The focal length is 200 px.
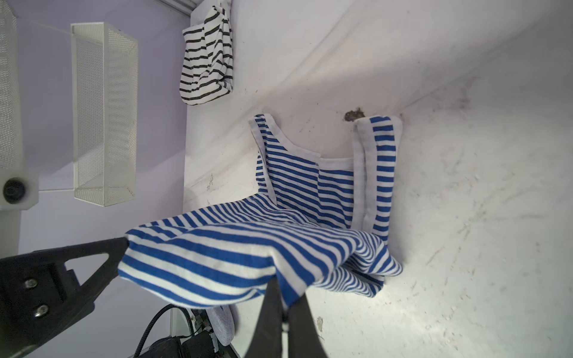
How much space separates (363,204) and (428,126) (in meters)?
0.087

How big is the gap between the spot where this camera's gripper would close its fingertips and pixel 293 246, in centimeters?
1.9

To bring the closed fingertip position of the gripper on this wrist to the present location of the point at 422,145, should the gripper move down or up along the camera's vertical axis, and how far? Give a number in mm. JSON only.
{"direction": "up", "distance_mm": 75}

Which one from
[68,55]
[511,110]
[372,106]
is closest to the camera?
[511,110]

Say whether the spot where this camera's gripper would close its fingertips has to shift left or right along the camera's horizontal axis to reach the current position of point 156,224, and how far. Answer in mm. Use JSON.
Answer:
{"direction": "left", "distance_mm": 115}

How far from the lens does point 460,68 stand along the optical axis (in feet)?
0.533

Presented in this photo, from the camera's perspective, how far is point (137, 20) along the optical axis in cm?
50.9

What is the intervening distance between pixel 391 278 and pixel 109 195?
1.658 ft

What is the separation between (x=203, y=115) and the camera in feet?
1.654

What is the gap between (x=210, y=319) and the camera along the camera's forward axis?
42.0 centimetres

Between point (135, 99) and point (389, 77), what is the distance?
48.6 cm

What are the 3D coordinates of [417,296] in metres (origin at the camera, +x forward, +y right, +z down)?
(0.185, 0.124, 0.106)

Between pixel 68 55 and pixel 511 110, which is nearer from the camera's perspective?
pixel 511 110

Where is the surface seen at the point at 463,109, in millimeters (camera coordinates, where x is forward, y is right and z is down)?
(162, 145, -48)

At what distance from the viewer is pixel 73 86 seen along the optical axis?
43.0 cm

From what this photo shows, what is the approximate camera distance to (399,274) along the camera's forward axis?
0.195 meters

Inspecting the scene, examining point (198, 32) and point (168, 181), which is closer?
point (198, 32)

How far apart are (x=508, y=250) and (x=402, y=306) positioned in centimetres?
9.7

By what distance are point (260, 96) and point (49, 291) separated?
12.41 inches

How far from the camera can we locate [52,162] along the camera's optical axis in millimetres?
438

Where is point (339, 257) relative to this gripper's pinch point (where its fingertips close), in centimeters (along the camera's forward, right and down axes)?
(1.4, 3.1, -0.9)

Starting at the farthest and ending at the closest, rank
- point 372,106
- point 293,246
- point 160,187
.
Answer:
point 160,187 > point 372,106 > point 293,246

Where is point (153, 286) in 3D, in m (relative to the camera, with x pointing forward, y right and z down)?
(0.134, -0.087, 0.071)

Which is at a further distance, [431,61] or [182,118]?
[182,118]

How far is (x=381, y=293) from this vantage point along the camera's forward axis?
0.682 feet

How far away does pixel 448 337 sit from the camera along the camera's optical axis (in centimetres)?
16.9

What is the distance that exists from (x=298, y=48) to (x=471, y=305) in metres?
0.317
